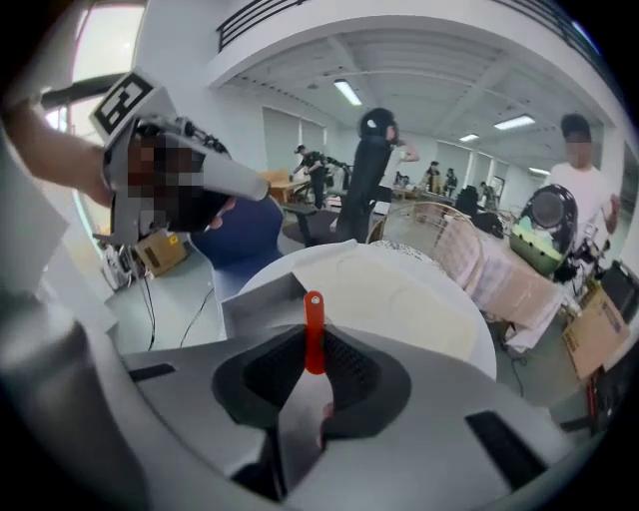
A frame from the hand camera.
[request] Tell which is farther away: the point at (284, 124) or the knife seen at (314, 328).
1. the point at (284, 124)
2. the knife seen at (314, 328)
[reply] 1.
[request] Need depth of the point at (318, 331) from the camera.
1. 10.6 centimetres
2. 5.3 centimetres
[reply] 1.
[request] Could you check if the point at (266, 287) is closer to the camera than 11 centimetres?
1. No
2. Yes
[reply] 1.
